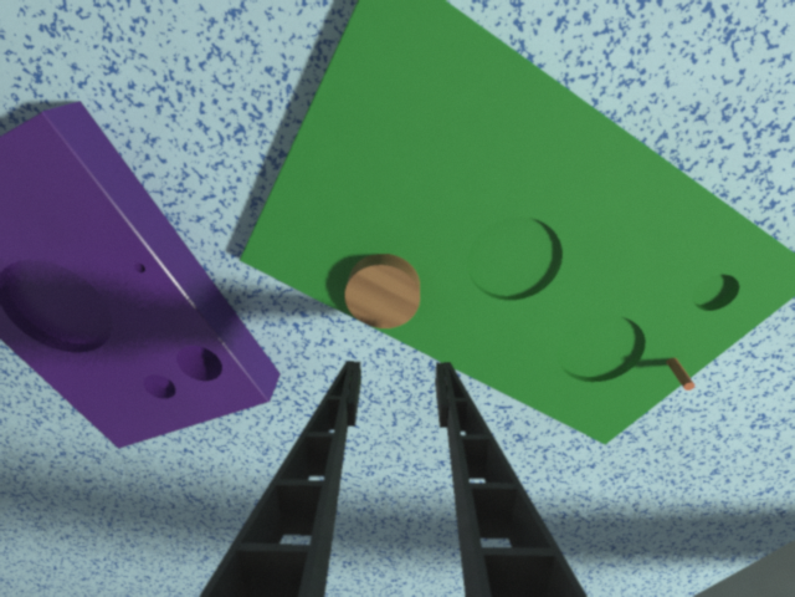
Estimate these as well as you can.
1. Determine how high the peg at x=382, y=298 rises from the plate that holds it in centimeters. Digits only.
1
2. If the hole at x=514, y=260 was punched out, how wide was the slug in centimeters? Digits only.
4
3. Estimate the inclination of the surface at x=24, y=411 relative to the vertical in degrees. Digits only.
90
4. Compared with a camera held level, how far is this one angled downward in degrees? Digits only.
58
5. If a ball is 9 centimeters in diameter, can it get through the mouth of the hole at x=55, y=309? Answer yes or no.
no
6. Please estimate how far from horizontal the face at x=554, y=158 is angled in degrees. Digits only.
0
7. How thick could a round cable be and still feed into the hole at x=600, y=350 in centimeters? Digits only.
4
